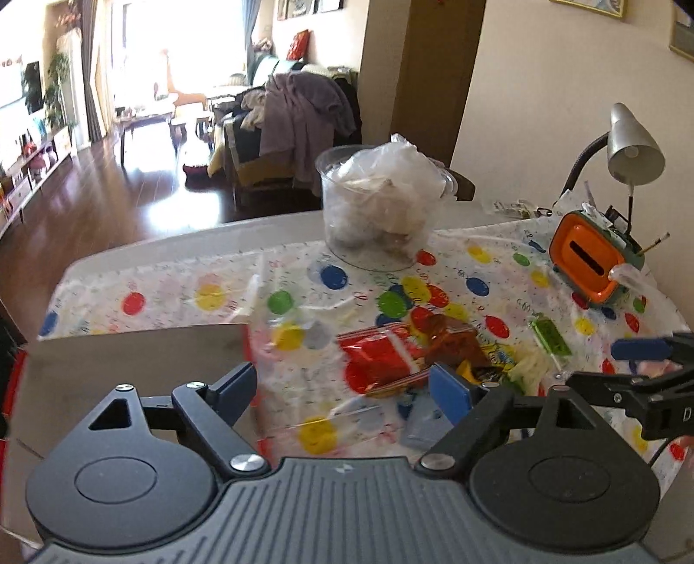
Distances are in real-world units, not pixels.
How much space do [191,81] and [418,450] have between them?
474.6 cm

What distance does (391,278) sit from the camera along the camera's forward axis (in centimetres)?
52.8

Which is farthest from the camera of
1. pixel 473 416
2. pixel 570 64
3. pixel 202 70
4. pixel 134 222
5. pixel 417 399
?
pixel 202 70

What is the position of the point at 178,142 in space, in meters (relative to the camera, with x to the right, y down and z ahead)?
(-1.864, -1.666, 3.078)

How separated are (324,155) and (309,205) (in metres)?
1.543

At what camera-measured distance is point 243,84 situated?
139.45 inches

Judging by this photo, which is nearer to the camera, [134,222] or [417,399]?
[417,399]

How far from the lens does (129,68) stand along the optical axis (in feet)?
9.282

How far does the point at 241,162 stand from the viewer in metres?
1.782

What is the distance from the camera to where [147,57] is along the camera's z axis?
285.4cm

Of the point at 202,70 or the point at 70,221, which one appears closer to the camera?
the point at 70,221

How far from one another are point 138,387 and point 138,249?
316 millimetres

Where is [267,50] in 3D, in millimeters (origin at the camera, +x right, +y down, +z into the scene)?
(-1030, -3246, 3447)

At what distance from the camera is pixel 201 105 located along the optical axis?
11.231 feet

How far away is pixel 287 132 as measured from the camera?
5.501ft

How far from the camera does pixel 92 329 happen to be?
0.376 meters

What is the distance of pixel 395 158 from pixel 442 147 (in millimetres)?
2256

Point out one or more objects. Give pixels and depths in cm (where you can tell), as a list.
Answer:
- grey cardboard box [130,347]: 27.4 cm
- clear plastic tub [369,204]
- desk lamp [629,147]
- red packet [382,356]: 37.1 cm
